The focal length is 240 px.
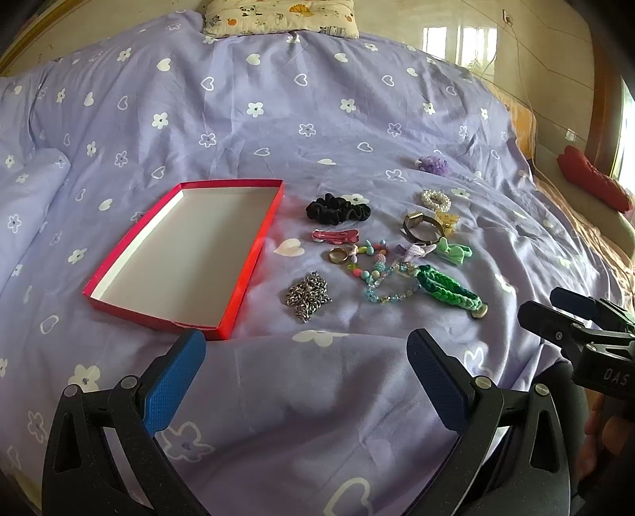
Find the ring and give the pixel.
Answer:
(338, 256)

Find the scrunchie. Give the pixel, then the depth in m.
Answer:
(337, 210), 0.323 m

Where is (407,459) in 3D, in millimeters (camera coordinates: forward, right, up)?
(113, 68, -132)

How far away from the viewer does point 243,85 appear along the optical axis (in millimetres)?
476

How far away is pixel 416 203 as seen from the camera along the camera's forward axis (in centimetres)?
37.1

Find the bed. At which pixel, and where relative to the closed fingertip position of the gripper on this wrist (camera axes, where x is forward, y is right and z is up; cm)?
(278, 417), offset (0.5, -1.8, -6.7)

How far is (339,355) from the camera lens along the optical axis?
16.1cm

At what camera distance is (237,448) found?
126mm

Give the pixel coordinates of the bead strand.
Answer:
[381,278]

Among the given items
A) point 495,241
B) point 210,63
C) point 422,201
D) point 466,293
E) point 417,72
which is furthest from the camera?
point 417,72

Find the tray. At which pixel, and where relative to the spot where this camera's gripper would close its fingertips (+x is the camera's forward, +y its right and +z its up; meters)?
[254,254], offset (0.139, -0.057, 0.042)

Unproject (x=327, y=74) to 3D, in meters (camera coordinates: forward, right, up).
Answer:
(0.511, 0.056, 0.499)

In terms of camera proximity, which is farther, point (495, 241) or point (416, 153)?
point (416, 153)

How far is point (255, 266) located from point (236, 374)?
5.50 inches

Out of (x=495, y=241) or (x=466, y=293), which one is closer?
(x=466, y=293)

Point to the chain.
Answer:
(310,296)

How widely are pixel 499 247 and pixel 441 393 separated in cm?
32.1

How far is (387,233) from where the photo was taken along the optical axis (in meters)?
0.321

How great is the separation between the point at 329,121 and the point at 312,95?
86 mm

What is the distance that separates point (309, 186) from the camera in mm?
413

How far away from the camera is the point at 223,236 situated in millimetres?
325

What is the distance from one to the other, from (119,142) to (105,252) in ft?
1.145

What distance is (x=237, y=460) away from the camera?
119 millimetres
